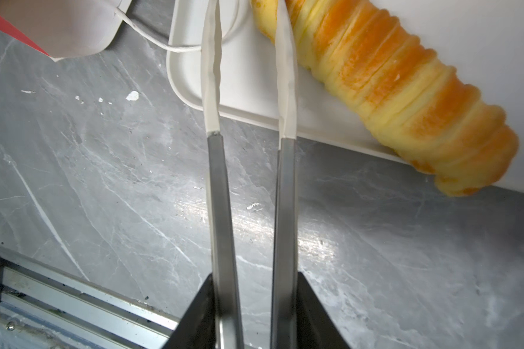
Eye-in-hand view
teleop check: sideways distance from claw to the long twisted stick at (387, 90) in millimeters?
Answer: 85 millimetres right.
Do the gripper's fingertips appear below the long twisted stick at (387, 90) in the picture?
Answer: Yes.
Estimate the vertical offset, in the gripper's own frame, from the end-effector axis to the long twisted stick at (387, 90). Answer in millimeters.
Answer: 73 millimetres up.
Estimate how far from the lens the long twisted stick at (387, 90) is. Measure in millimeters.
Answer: 125 millimetres.
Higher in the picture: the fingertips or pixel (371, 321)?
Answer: The fingertips.
